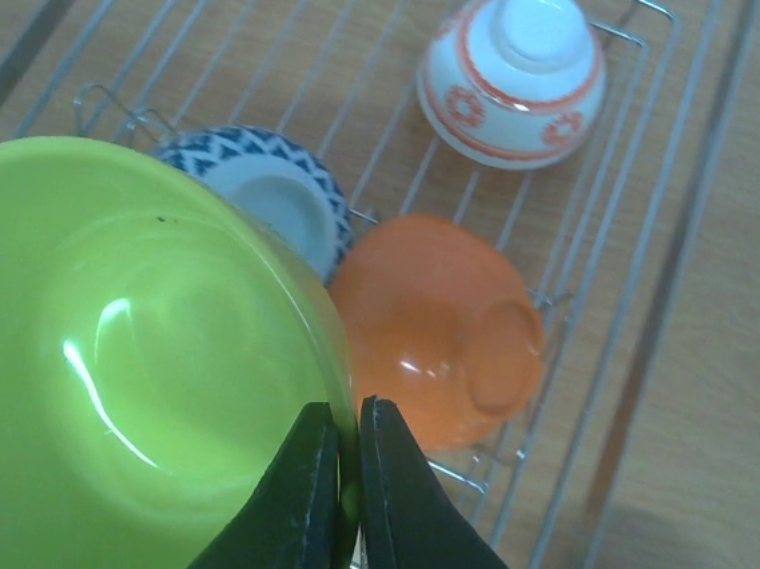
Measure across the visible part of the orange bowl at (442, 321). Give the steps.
Physical span ≈ 10.4 cm
Edges: (414, 215), (467, 444)
Span in pixels = √((467 - 414)² + (444 - 215)²) = 235 px
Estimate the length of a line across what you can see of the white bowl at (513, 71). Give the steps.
Physical span ≈ 10.3 cm
Edges: (436, 35), (596, 115)
Span in pixels = √((596 - 436)² + (115 - 35)²) = 179 px
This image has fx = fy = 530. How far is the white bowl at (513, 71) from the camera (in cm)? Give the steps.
Depth = focal length · physical span / span in pixels = 530 · 10.3 / 179 = 30.5 cm
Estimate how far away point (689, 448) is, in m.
0.30
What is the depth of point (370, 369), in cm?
21.4
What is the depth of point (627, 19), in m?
0.38
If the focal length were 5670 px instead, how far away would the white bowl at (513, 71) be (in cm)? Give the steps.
Depth = focal length · physical span / span in pixels = 5670 · 10.3 / 179 = 326.3 cm
